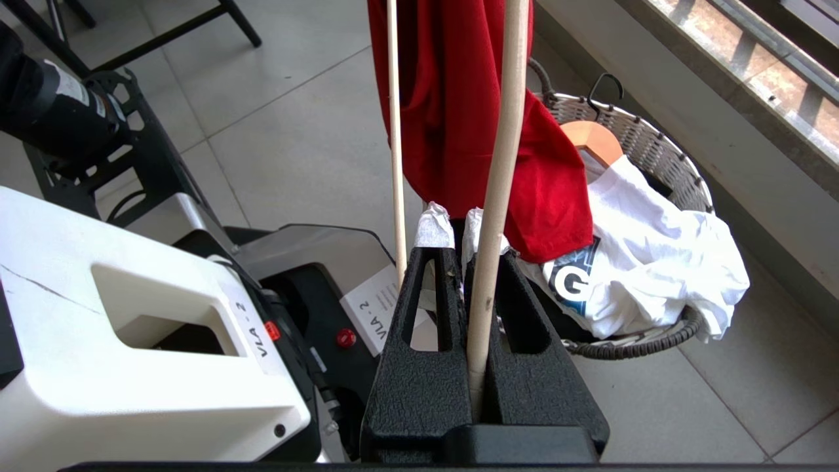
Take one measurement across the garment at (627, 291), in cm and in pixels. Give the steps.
Actual size ≈ 18.6 cm
Opposite edges: (597, 337), (681, 210)
Apparent size = sqrt((681 - 597)^2 + (337 - 210)^2) = 152 px
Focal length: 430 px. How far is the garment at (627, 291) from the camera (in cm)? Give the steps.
Distance from the camera = focal length * actual size / apparent size = 430 * 18.6 / 152 = 52.6 cm
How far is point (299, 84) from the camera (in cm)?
108.2
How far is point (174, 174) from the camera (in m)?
0.474
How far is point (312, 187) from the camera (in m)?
0.981
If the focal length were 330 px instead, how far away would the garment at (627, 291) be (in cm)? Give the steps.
Distance from the camera = focal length * actual size / apparent size = 330 * 18.6 / 152 = 40.4 cm
